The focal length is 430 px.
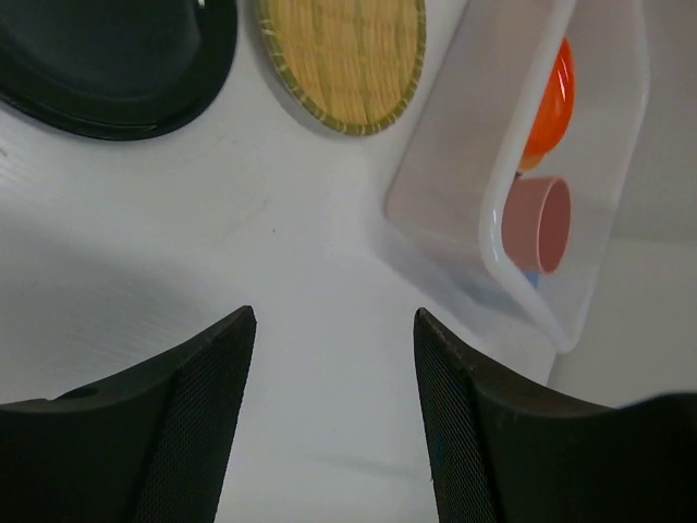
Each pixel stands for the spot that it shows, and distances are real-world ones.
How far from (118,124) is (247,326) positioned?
0.148m

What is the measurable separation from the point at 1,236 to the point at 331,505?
357 mm

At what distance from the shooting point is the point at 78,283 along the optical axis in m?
0.227

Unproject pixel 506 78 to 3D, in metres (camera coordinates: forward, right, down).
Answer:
(0.343, 0.128, -0.151)

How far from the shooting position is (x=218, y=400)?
0.354 ft

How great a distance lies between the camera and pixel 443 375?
97 millimetres

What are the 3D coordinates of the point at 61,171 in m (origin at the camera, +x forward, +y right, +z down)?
(0.214, -0.145, -0.047)

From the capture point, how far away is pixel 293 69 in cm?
28.5

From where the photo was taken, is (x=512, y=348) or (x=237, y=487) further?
(x=512, y=348)

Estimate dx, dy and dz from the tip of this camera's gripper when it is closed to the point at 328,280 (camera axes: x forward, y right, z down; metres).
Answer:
(0.214, -0.011, -0.004)

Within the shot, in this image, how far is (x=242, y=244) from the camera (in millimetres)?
298

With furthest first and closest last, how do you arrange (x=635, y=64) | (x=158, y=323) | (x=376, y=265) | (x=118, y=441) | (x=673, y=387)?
(x=673, y=387)
(x=635, y=64)
(x=376, y=265)
(x=158, y=323)
(x=118, y=441)

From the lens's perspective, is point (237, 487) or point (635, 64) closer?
point (237, 487)

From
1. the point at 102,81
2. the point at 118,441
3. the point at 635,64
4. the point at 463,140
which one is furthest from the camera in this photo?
the point at 635,64

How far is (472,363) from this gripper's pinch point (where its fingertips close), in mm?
65

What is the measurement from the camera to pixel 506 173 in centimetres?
29.7

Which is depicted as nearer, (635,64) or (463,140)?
(463,140)

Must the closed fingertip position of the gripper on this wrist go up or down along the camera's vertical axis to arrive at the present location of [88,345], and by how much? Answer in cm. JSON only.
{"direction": "down", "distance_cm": 2.8}

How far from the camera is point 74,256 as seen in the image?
22.4 cm

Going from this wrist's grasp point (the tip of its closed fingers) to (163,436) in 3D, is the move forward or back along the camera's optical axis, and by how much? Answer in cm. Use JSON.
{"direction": "back", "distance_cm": 7.2}

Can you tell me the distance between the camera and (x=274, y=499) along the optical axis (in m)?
0.356

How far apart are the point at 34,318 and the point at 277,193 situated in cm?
16.6

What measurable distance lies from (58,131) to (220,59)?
97 millimetres

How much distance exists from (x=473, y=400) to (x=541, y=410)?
13mm

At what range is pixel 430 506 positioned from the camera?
0.564 metres

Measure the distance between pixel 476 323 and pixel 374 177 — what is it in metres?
0.292

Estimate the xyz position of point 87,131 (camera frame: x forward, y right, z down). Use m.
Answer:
(0.207, -0.128, -0.066)
